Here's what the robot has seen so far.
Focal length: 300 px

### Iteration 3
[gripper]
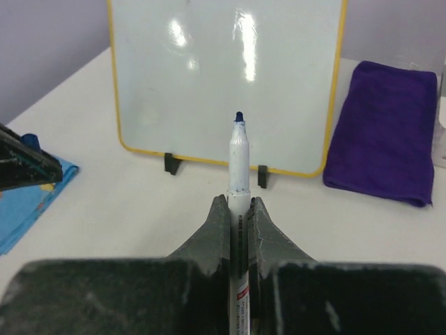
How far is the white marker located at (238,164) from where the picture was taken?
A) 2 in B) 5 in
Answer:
B) 5 in
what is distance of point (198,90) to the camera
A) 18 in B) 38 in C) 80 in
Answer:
A) 18 in
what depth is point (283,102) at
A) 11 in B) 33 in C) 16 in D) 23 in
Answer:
C) 16 in
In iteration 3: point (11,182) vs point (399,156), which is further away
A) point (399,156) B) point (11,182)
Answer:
A) point (399,156)

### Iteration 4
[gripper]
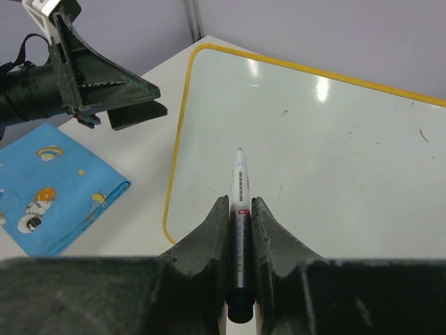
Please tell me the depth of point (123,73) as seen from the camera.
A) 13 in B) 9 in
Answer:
A) 13 in
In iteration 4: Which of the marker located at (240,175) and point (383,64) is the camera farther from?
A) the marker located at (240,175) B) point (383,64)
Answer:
B) point (383,64)

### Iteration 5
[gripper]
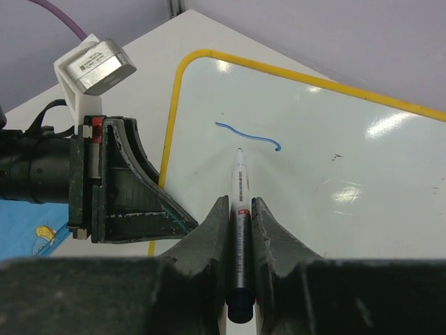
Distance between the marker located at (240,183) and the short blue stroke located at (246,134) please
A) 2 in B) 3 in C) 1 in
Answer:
B) 3 in
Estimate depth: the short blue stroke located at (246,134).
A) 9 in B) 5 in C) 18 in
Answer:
A) 9 in
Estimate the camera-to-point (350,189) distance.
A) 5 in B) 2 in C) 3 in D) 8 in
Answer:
D) 8 in
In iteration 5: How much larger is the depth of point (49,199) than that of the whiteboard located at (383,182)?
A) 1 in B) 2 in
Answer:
B) 2 in
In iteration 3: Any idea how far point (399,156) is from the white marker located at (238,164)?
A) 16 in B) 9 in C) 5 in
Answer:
A) 16 in
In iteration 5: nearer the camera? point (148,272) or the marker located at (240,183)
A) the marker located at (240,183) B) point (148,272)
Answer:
B) point (148,272)
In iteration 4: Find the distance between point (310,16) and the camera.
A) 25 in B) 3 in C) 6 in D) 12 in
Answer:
A) 25 in
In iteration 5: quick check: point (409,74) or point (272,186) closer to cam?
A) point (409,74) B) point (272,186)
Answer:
B) point (272,186)
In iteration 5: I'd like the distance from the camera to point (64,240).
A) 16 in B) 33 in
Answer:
A) 16 in
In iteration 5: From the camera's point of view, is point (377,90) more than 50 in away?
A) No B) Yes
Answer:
A) No
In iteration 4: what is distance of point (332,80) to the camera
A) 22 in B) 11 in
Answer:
B) 11 in
